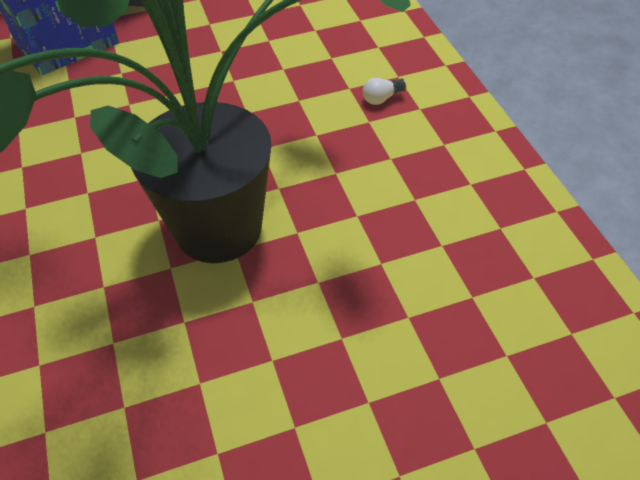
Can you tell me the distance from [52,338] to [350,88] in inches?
12.61

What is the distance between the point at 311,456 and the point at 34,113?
1.268 ft

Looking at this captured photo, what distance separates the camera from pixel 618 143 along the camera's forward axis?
1.397m

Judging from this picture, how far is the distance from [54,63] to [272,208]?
0.883ft

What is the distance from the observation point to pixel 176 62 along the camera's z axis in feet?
1.164

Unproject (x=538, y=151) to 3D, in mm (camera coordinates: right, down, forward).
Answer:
(461, -187, 1387)

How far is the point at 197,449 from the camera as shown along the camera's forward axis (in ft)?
1.249

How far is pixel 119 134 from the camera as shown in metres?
0.350

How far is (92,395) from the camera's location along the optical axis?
15.87 inches

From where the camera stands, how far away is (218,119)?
0.436 metres

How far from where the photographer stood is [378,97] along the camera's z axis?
55.1 centimetres

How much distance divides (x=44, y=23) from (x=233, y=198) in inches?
11.78

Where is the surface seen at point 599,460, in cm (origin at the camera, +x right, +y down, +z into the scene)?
(15.8, 12.5, 37.2)

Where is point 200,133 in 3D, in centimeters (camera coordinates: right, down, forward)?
(-7.4, -6.6, 40.7)

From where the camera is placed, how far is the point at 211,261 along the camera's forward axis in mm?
462

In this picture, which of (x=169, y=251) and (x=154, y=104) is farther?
(x=154, y=104)

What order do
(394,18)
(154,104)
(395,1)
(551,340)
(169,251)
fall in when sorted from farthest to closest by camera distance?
(394,18) → (154,104) → (169,251) → (551,340) → (395,1)

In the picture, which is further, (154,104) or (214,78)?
(154,104)

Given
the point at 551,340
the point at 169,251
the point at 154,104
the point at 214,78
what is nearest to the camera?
the point at 214,78

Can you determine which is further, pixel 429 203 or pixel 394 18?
pixel 394 18

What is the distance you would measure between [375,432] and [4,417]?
222 millimetres

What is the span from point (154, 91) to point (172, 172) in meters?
0.047

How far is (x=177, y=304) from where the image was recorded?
1.454 feet
